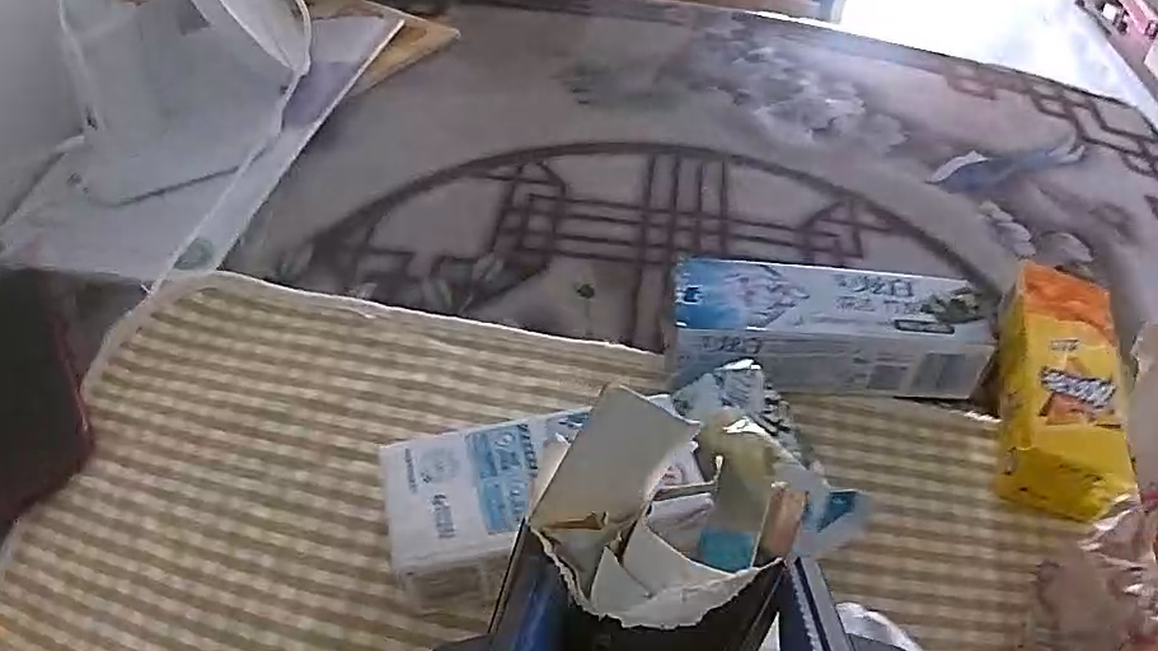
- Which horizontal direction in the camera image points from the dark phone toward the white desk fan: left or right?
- Right.
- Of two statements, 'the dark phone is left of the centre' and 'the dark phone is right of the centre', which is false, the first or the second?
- The second.
